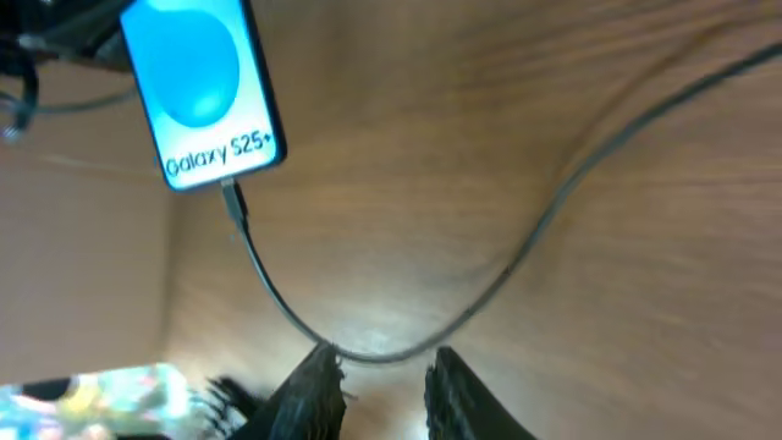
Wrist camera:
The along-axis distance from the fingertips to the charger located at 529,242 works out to 14.0cm.
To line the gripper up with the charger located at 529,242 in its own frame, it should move 8.5cm to the right and 4.1cm down.
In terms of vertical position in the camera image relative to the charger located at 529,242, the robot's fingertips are further down.
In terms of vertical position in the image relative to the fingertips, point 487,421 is further down.
